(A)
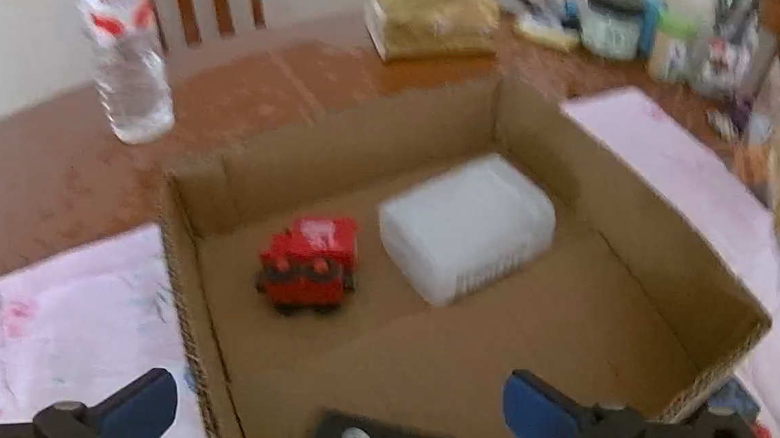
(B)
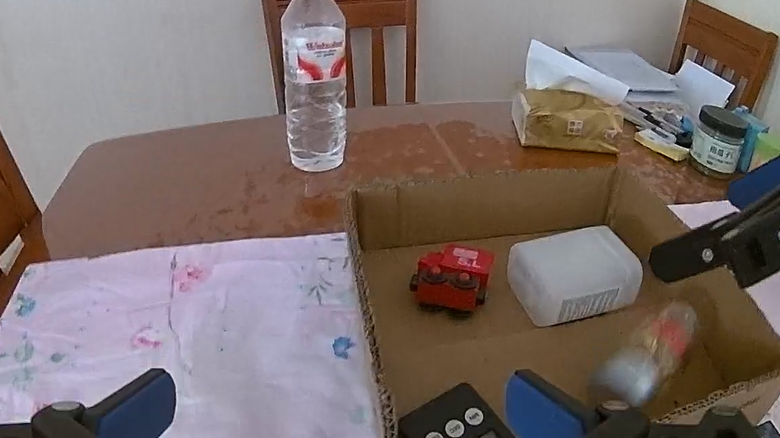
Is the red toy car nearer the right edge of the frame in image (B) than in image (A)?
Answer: yes
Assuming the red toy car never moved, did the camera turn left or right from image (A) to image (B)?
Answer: left
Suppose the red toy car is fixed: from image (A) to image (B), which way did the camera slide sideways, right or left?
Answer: left
